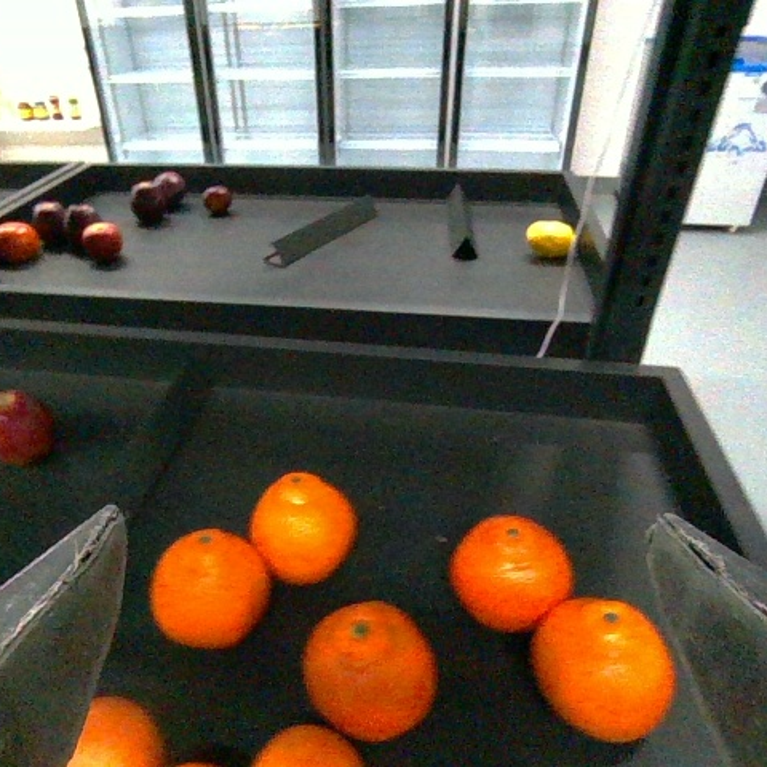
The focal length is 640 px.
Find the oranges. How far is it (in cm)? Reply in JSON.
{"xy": [369, 668], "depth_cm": 41.7}
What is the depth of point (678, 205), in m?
0.671
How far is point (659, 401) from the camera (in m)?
0.753
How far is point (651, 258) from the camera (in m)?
0.711
